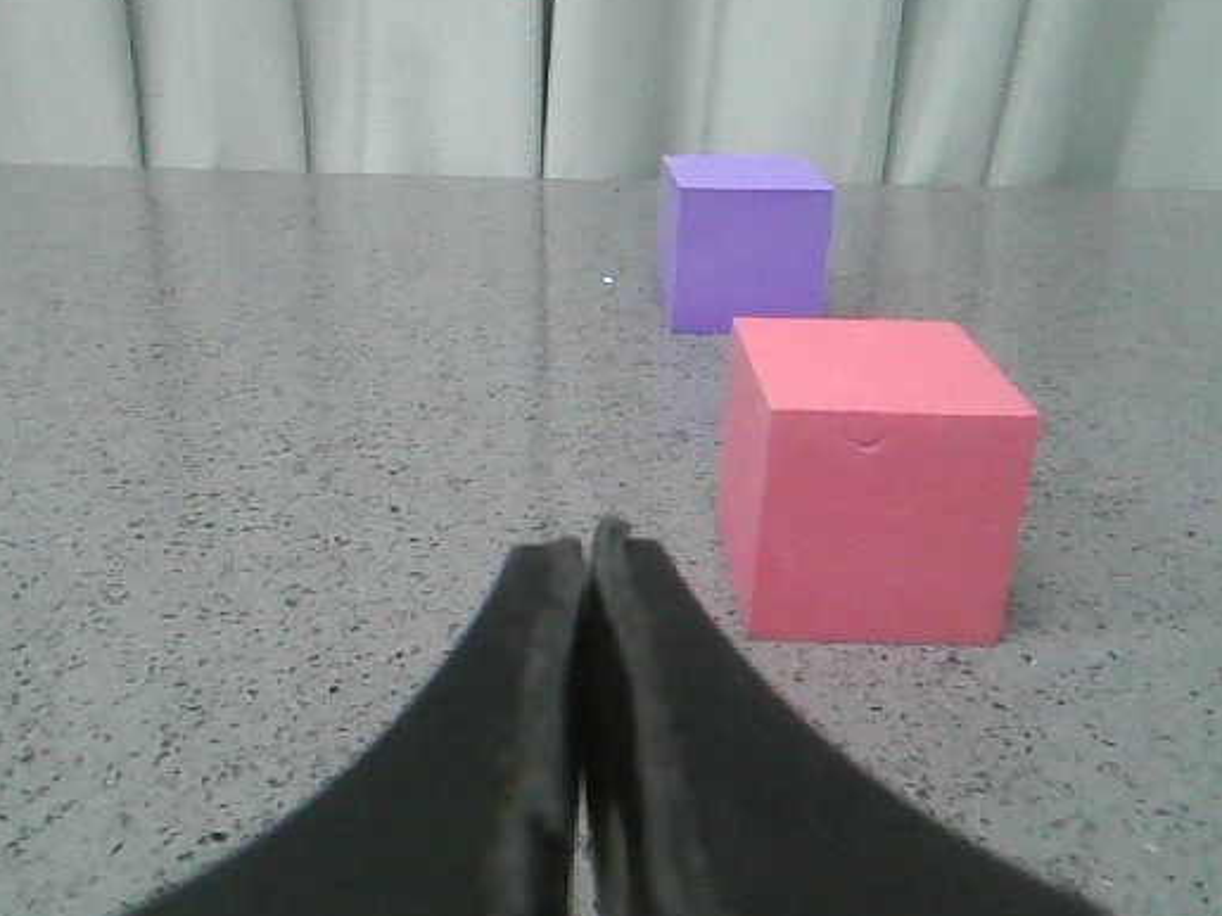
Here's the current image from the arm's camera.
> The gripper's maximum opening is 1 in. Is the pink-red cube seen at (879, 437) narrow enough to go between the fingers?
no
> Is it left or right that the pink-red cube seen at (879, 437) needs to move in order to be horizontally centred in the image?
left
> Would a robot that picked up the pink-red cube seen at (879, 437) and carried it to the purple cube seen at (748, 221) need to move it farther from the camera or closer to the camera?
farther
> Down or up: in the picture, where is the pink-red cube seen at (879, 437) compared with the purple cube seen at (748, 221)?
down
